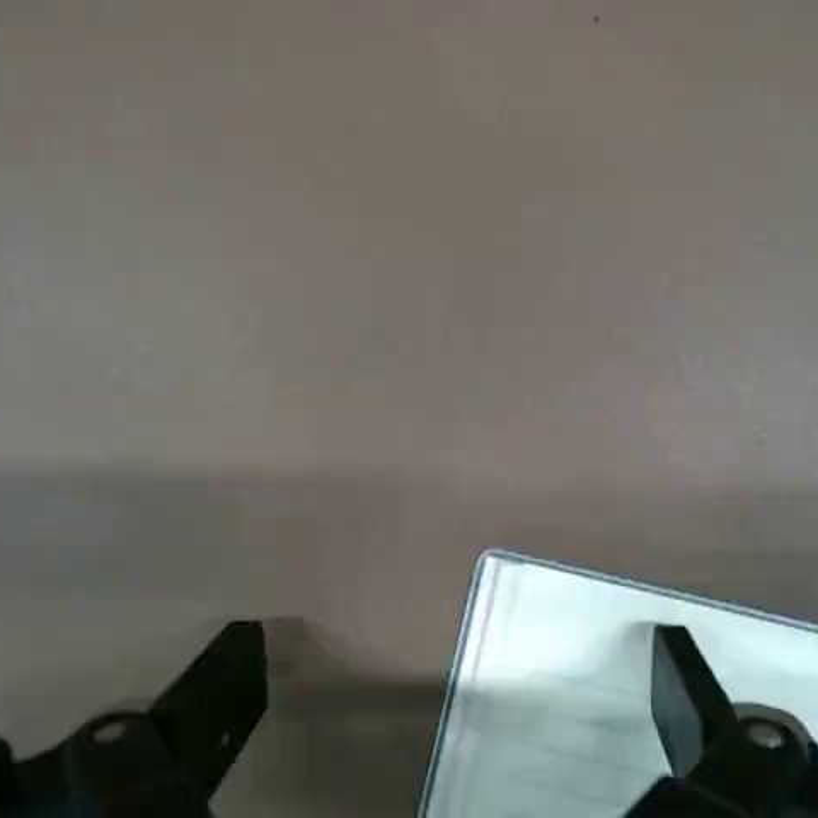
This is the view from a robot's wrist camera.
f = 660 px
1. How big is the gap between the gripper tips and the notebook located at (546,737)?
2.9 cm
